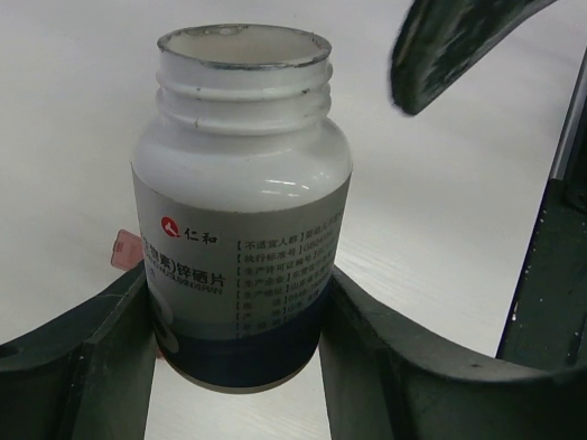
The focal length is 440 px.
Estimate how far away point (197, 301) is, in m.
0.096
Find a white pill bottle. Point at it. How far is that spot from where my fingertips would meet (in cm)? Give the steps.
Where the fingertips would meet: pixel (237, 273), depth ≈ 14.9 cm
White pill bottle: pixel (242, 165), depth ≈ 8.0 cm
Forward = object depth − fingertip depth = 8.0 − 14.9 = -6.9 cm
Right of the fingertips ≈ 0.1 cm
Down from the fingertips ≈ -2.9 cm
Total distance = √(forward² + right² + down²) = √((-6.9)² + 0.1² + (-2.9)²) = 7.5 cm
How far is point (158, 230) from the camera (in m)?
0.091
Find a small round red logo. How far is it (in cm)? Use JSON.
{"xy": [169, 226], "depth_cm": 8.8}
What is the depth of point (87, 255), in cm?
36.2
